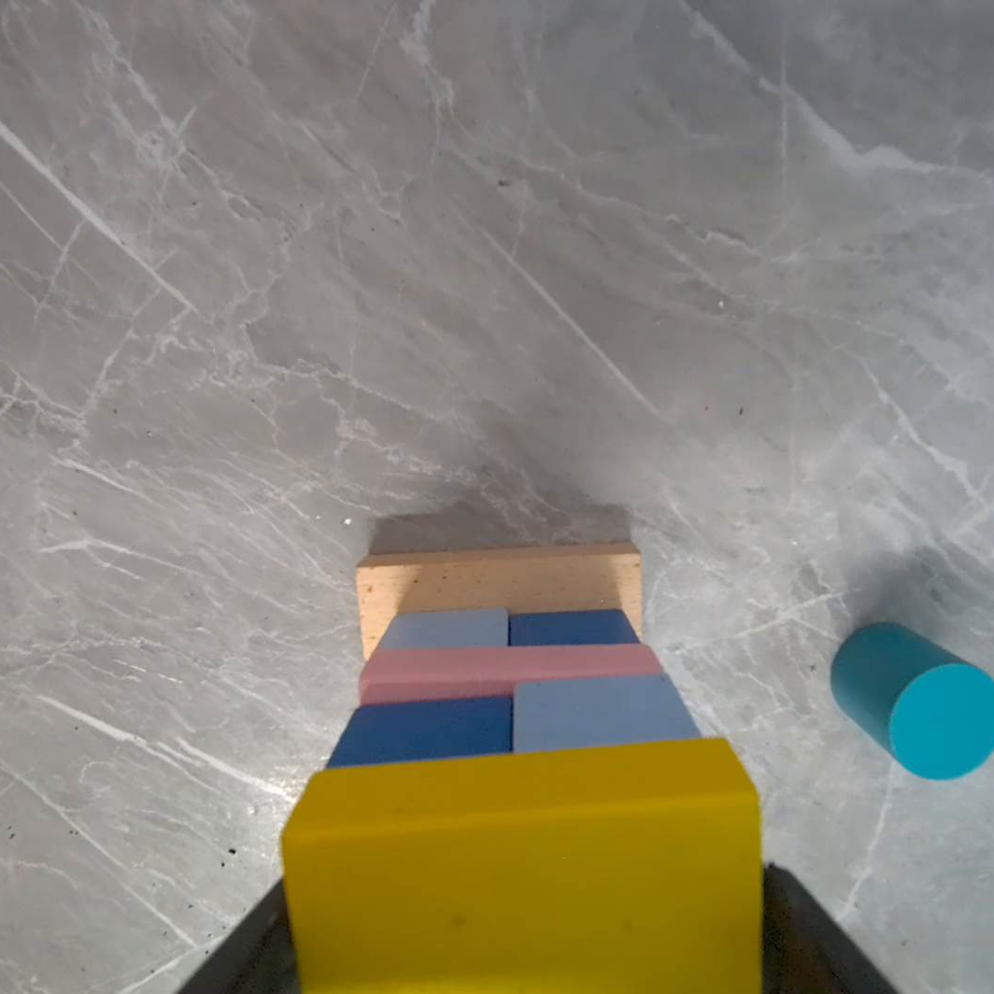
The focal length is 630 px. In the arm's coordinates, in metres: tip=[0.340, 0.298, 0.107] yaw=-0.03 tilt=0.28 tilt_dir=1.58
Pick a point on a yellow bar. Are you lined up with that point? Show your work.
Yellow bar: at (512, 825)
Spot straight below the gripper: (528, 903)
Gap right in the image ≈ -0.002 m
Gap up in the image ≈ 0.020 m
Image right, in the arm's axes = (cos(yaw), sin(yaw)) = (cos(-0.03), sin(-0.03)) = (1.000, -0.030)
Image up, in the arm's axes = (-sin(yaw), cos(yaw)) = (0.030, 1.000)
Move = gap right · image right + gap up · image up = -0.002 · (1.000, -0.030) + 0.020 · (0.030, 1.000) = (-0.001, 0.020) m
Target = tip + move = (0.340, 0.298) + (-0.001, 0.020) = (0.339, 0.318) m
Distance to move = √((-0.001)² + 0.020²) = 0.02002 m
Lined up (within 0.02 m)? 0.02002 ≥ 0.02, so no
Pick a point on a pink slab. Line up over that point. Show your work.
Pink slab: at (503, 669)
Spot straight below the gripper: (528, 903)
Gap right in the image ≈ -0.005 m
Gap up in the image ≈ 0.021 m
Image right, in the arm's axes = (cos(yaw), sin(yaw)) = (cos(-0.03), sin(-0.03)) = (1.000, -0.030)
Image up, in the arm's axes = (-sin(yaw), cos(yaw)) = (0.030, 1.000)
Move = gap right · image right + gap up · image up = -0.005 · (1.000, -0.030) + 0.021 · (0.030, 1.000) = (-0.004, 0.021) m
Target = tip + move = (0.340, 0.298) + (-0.004, 0.021) = (0.336, 0.319) m
Distance to move = √((-0.004)² + 0.021²) = 0.021 m
Lined up before the move (within 0.02 m)? 0.021 ≥ 0.02, so no
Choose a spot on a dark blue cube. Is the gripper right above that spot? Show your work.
Dark blue cube: at (570, 631)
Spot straight below the gripper: (528, 903)
Gap right in the image ≈ 0.009 m
Gap up in the image ≈ 0.019 m
Image right, in the arm's axes = (cos(yaw), sin(yaw)) = (cos(-0.03), sin(-0.03)) = (1.000, -0.030)
Image up, in the arm's axes = (-sin(yaw), cos(yaw)) = (0.030, 1.000)
Move = gap right · image right + gap up · image up = 0.009 · (1.000, -0.030) + 0.019 · (0.030, 1.000) = (0.010, 0.019) m
Target = tip + move = (0.340, 0.298) + (0.010, 0.019) = (0.350, 0.317) m
Distance to move = √(0.010² + 0.019²) = 0.021 m
Lined up (within 0.02 m)? 0.021 ≥ 0.02, so no
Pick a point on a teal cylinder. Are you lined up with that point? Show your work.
Teal cylinder: at (921, 703)
Spot straight below the gripper: (528, 903)
Gap right in the image ≈ 0.098 m
Gap up in the image ≈ 0.000 m
Image right, in the arm's axes = (cos(yaw), sin(yaw)) = (cos(-0.03), sin(-0.03)) = (1.000, -0.030)
Image up, in the arm's axes = (-sin(yaw), cos(yaw)) = (0.030, 1.000)
Move = gap right · image right + gap up · image up = 0.098 · (1.000, -0.030) + 0.000 · (0.030, 1.000) = (0.098, -0.003) m
Target = tip + move = (0.340, 0.298) + (0.098, -0.003) = (0.438, 0.295) m
Distance to move = √(0.098² + (-0.003)²) = 0.098 m
Lined up (within 0.02 m)? 0.098 ≥ 0.02, so no
